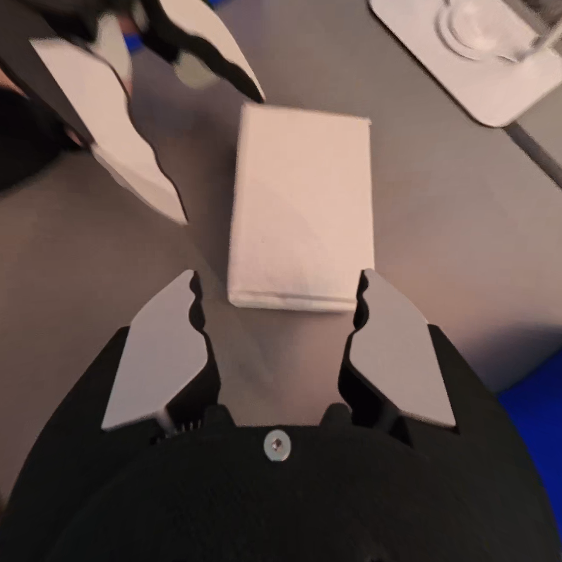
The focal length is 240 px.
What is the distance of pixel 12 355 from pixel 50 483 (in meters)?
0.22

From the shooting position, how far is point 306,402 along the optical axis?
0.20 meters

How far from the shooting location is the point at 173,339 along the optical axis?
0.266 feet

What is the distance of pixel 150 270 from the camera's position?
0.21m

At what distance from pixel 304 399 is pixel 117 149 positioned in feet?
0.70

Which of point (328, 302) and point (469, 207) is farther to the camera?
point (469, 207)

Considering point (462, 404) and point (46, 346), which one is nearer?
point (462, 404)

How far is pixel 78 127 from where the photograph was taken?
113mm

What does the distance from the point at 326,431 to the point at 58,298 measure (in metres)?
0.25

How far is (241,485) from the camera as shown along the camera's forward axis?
4.5 centimetres

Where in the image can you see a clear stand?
(483, 39)

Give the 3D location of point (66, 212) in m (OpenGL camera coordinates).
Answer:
(-0.193, 0.062, -0.212)

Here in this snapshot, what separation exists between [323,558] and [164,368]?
5.7 cm

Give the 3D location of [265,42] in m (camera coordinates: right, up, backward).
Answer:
(-0.017, 0.268, -0.265)

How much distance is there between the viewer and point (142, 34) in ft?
0.53

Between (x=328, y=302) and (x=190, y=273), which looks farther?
(x=328, y=302)

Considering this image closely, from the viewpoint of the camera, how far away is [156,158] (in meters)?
0.14

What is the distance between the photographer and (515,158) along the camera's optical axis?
0.876 ft
